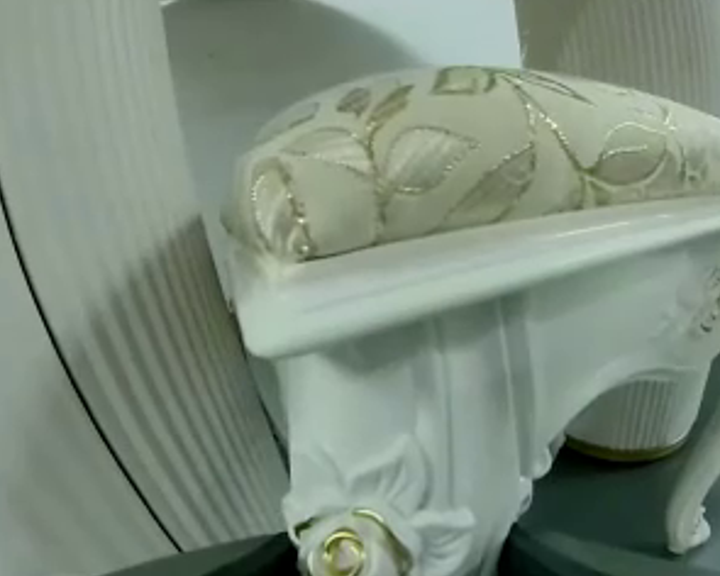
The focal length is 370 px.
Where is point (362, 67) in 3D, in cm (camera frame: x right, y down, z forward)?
(-0.2, -37.5, 60.0)

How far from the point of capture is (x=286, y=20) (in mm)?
538

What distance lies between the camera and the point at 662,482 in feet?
1.226

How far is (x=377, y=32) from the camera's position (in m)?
0.594

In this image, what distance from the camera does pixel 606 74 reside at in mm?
339

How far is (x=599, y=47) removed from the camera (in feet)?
1.091

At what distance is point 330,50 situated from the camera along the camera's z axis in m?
0.574

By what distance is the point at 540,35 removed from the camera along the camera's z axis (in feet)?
1.263

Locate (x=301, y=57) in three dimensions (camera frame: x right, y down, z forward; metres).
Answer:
(-0.097, -0.369, 0.561)

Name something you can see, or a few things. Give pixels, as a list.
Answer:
- leg [391,538]

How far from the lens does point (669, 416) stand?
1.251ft
